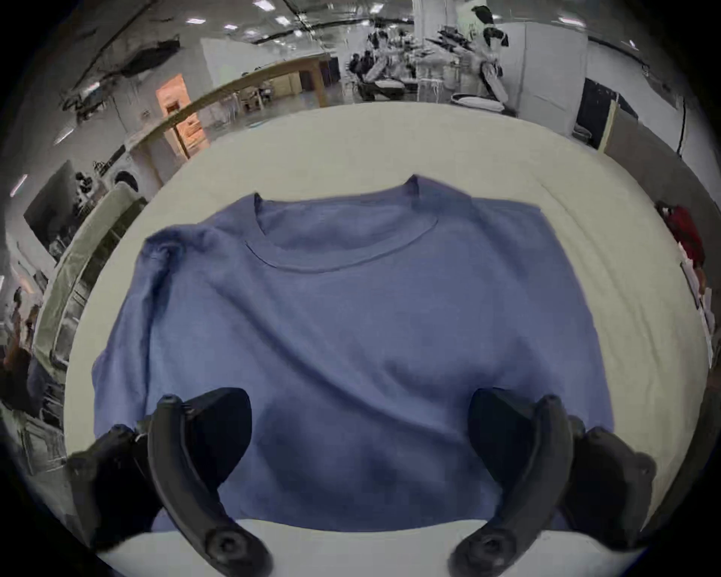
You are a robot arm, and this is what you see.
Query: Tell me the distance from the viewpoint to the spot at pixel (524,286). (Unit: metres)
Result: It's roughly 0.157 m from the lens.
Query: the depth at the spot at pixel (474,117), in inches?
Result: Approximately 16.4 in.
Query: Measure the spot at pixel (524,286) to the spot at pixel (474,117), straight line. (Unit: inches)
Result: About 22.6 in, straight-line.
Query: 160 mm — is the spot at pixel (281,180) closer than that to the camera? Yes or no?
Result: No
